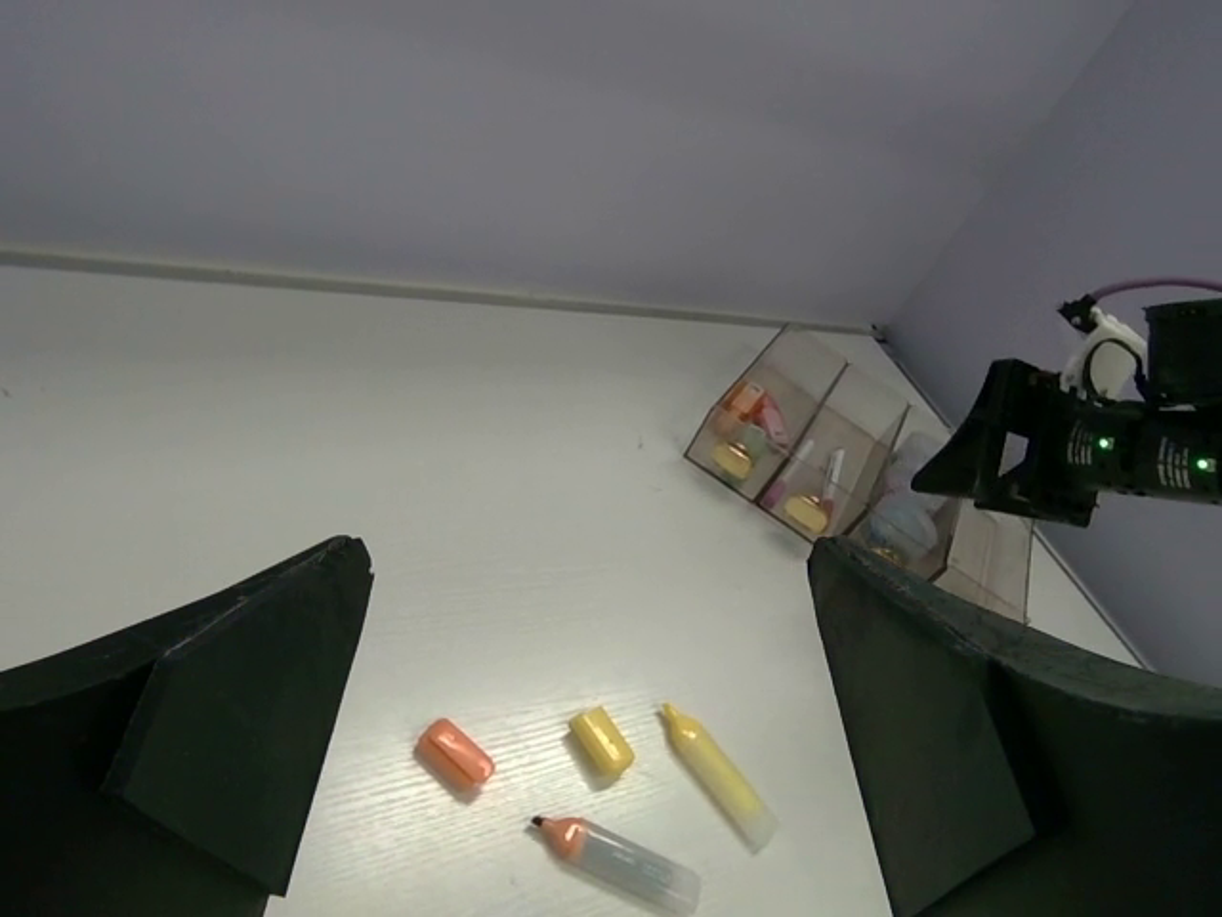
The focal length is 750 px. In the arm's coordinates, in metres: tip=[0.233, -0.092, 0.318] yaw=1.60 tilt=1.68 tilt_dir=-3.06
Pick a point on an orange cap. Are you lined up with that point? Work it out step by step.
Orange cap: at (455, 755)
Going straight down, the gripper lands: below the image
Offset right in the image: about 0.021 m
Offset up in the image: about 0.088 m
Image right, in the arm's axes = (cos(yaw), sin(yaw)) = (cos(1.60), sin(1.60)) = (-0.029, 1.000)
Image up, in the arm's axes = (-sin(yaw), cos(yaw)) = (-1.000, -0.029)
Move = offset right * image right + offset up * image up = 0.021 * (-0.029, 1.000) + 0.088 * (-1.000, -0.029) = (-0.089, 0.018) m
Goal = tip + move = (0.233, -0.092) + (-0.089, 0.018) = (0.144, -0.074) m
Length of the move = sqrt((-0.089)^2 + 0.018^2) = 0.091 m
Lined up (within 0.02 m)? 0.091 >= 0.02, so no
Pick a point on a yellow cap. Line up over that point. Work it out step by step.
Yellow cap: at (602, 742)
Going straight down, the gripper lands: below the image
Offset right in the image: about 0.106 m
Offset up in the image: about 0.112 m
Image right, in the arm's axes = (cos(yaw), sin(yaw)) = (cos(1.60), sin(1.60)) = (-0.029, 1.000)
Image up, in the arm's axes = (-sin(yaw), cos(yaw)) = (-1.000, -0.029)
Move = offset right * image right + offset up * image up = 0.106 * (-0.029, 1.000) + 0.112 * (-1.000, -0.029) = (-0.115, 0.103) m
Goal = tip + move = (0.233, -0.092) + (-0.115, 0.103) = (0.118, 0.011) m
Length of the move = sqrt((-0.115)^2 + 0.103^2) = 0.154 m
Lined up already (within 0.02 m)? 0.154 >= 0.02, so no
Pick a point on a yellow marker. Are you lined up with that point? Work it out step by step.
Yellow marker: at (716, 774)
Going straight down, the gripper lands: below the image
Offset right in the image: about 0.186 m
Offset up in the image: about 0.107 m
Image right, in the arm's axes = (cos(yaw), sin(yaw)) = (cos(1.60), sin(1.60)) = (-0.029, 1.000)
Image up, in the arm's axes = (-sin(yaw), cos(yaw)) = (-1.000, -0.029)
Move = offset right * image right + offset up * image up = 0.186 * (-0.029, 1.000) + 0.107 * (-1.000, -0.029) = (-0.112, 0.183) m
Goal = tip + move = (0.233, -0.092) + (-0.112, 0.183) = (0.121, 0.091) m
Length of the move = sqrt((-0.112)^2 + 0.183^2) = 0.215 m
Lined up (within 0.02 m)? 0.215 >= 0.02, so no
